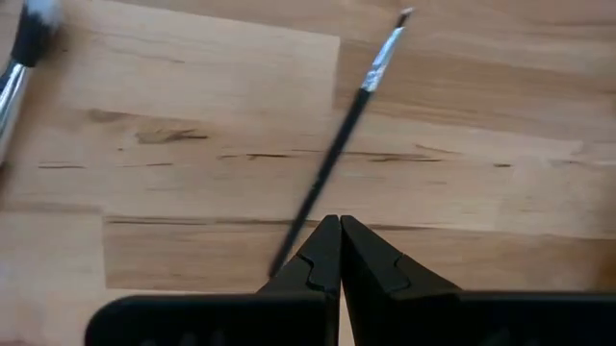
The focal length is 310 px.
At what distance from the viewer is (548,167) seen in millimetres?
171

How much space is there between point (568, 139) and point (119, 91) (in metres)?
0.225

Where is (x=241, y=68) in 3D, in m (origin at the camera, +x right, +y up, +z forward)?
(-0.032, 0.046, 0.137)

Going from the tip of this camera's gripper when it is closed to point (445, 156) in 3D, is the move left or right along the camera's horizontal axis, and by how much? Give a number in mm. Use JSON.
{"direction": "right", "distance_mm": 57}

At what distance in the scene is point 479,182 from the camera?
16.7 cm

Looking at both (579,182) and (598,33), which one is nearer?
(598,33)

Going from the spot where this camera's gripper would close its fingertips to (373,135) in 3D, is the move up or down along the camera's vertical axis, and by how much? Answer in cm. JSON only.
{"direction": "up", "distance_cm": 3.7}

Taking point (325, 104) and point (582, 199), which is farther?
point (582, 199)

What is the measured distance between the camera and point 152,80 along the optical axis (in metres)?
0.133

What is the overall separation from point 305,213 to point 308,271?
0.303 feet

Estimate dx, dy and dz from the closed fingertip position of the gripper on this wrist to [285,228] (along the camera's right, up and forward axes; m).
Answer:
(-0.025, -0.009, 0.049)

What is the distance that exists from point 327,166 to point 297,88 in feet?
0.130

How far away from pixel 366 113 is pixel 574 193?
0.438ft

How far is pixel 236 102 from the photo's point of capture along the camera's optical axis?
14.0 cm

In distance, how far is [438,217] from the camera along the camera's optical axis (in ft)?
0.555

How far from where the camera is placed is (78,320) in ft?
0.508

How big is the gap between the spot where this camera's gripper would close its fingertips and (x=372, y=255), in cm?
3.5

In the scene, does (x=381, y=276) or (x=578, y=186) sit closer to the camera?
(x=381, y=276)

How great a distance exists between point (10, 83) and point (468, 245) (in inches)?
9.05

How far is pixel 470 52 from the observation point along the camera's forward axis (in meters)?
0.149

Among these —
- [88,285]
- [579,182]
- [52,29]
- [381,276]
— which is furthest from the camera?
[579,182]

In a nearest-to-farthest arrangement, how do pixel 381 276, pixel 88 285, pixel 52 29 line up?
pixel 381 276 < pixel 52 29 < pixel 88 285

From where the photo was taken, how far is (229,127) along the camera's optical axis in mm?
143

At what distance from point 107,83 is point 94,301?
0.107 metres

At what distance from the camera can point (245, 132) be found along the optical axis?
144 millimetres

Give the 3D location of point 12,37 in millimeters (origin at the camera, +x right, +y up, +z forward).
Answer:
(-120, 54, 123)

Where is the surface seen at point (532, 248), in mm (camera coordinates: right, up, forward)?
(129, -44, 183)
